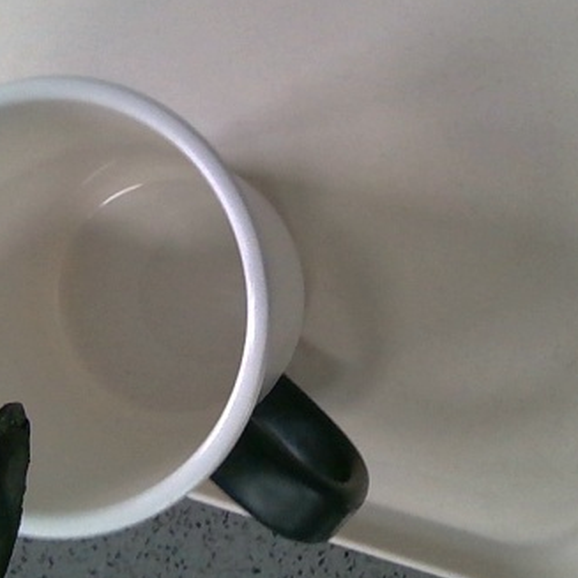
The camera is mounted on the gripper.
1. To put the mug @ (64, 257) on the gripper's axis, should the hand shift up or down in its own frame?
down
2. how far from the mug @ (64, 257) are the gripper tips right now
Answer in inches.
6.1 inches
